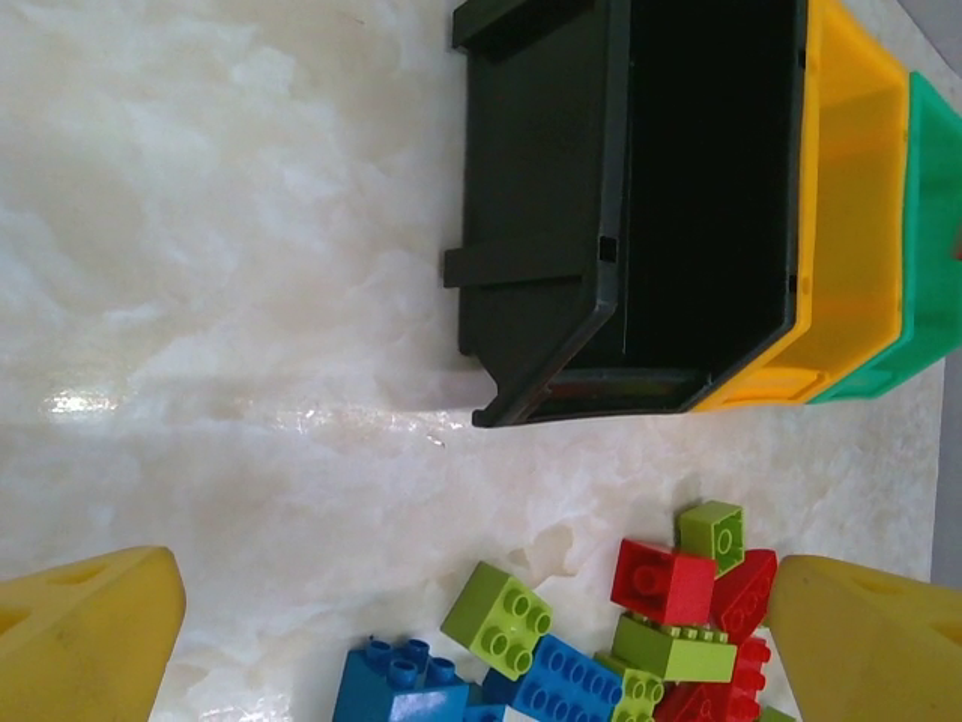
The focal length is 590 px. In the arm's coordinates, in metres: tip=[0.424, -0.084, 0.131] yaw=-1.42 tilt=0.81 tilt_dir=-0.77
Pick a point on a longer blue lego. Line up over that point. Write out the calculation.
Longer blue lego: pixel (388, 685)
Spot straight below the gripper: (239, 475)
Gap right in the picture ≈ 0.038 m
Gap up in the picture ≈ -0.068 m
Picture right, in the arm's axes = (cos(yaw), sin(yaw)) = (cos(-1.42), sin(-1.42)) = (0.150, -0.989)
Picture up, in the arm's axes = (-sin(yaw), cos(yaw)) = (0.989, 0.150)
Move = gap right × picture right + gap up × picture up = 0.038 × (0.150, -0.989) + (-0.068) × (0.989, 0.150) = (-0.062, -0.048) m
Goal = tip + move = (0.424, -0.084) + (-0.062, -0.048) = (0.362, -0.132) m
Distance to move = √((-0.062)² + (-0.048)²) = 0.078 m
Lined up already (within 0.02 m)? 0.078 ≥ 0.02, so no
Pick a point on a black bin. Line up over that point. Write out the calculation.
Black bin: pixel (693, 86)
Spot straight below the gripper: (239, 475)
Gap right in the picture ≈ 0.181 m
Gap up in the picture ≈ 0.159 m
Picture right, in the arm's axes = (cos(yaw), sin(yaw)) = (cos(-1.42), sin(-1.42)) = (0.150, -0.989)
Picture up, in the arm's axes = (-sin(yaw), cos(yaw)) = (0.989, 0.150)
Move = gap right × picture right + gap up × picture up = 0.181 × (0.150, -0.989) + 0.159 × (0.989, 0.150) = (0.184, -0.155) m
Goal = tip + move = (0.424, -0.084) + (0.184, -0.155) = (0.608, -0.239) m
Distance to move = √(0.184² + (-0.155)²) = 0.241 m
Lined up already (within 0.02 m)? 0.241 ≥ 0.02, so no
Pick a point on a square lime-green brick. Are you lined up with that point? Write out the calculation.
Square lime-green brick: pixel (499, 617)
Spot straight below the gripper: (239, 475)
Gap right in the picture ≈ 0.091 m
Gap up in the picture ≈ -0.061 m
Picture right, in the arm's axes = (cos(yaw), sin(yaw)) = (cos(-1.42), sin(-1.42)) = (0.150, -0.989)
Picture up, in the arm's axes = (-sin(yaw), cos(yaw)) = (0.989, 0.150)
Move = gap right × picture right + gap up × picture up = 0.091 × (0.150, -0.989) + (-0.061) × (0.989, 0.150) = (-0.047, -0.099) m
Goal = tip + move = (0.424, -0.084) + (-0.047, -0.099) = (0.377, -0.183) m
Distance to move = √((-0.047)² + (-0.099)²) = 0.110 m
Lined up (within 0.02 m)? 0.110 ≥ 0.02, so no
